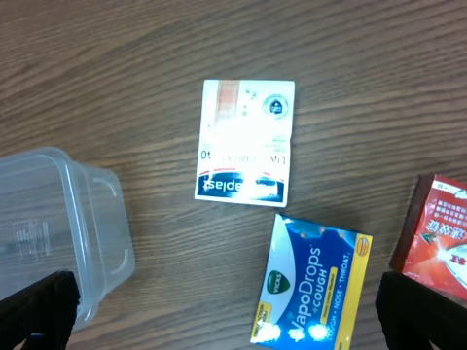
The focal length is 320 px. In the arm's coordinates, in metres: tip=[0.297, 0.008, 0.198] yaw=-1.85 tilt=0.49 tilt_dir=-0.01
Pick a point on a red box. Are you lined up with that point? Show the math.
Red box: at (464, 220)
Spot straight below the gripper: (253, 220)
Error right in the image ~ 0.168 m
Error up in the image ~ 0.006 m
Image right, in the arm's axes = (cos(yaw), sin(yaw)) = (cos(-1.85), sin(-1.85)) = (-0.276, -0.961)
Image up, in the arm's axes = (-sin(yaw), cos(yaw)) = (0.961, -0.276)
Move = error right * image right + error up * image up = 0.168 * (-0.276, -0.961) + 0.006 * (0.961, -0.276) = (-0.041, -0.163) m
Goal = tip + move = (0.297, 0.008) + (-0.041, -0.163) = (0.256, -0.155) m
Length of the move = sqrt((-0.041)**2 + (-0.163)**2) = 0.168 m
Lined up (within 0.02 m)? 0.168 >= 0.02, so no
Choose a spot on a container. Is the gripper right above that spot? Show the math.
Container: at (21, 214)
Spot straight below the gripper: (253, 220)
Error right in the image ~ -0.253 m
Error up in the image ~ -0.001 m
Image right, in the arm's axes = (cos(yaw), sin(yaw)) = (cos(-1.85), sin(-1.85)) = (-0.276, -0.961)
Image up, in the arm's axes = (-sin(yaw), cos(yaw)) = (0.961, -0.276)
Move = error right * image right + error up * image up = -0.253 * (-0.276, -0.961) + (-0.001) * (0.961, -0.276) = (0.069, 0.243) m
Goal = tip + move = (0.297, 0.008) + (0.069, 0.243) = (0.366, 0.251) m
Length of the move = sqrt(0.069**2 + 0.243**2) = 0.253 m
Lined up (within 0.02 m)? 0.253 >= 0.02, so no
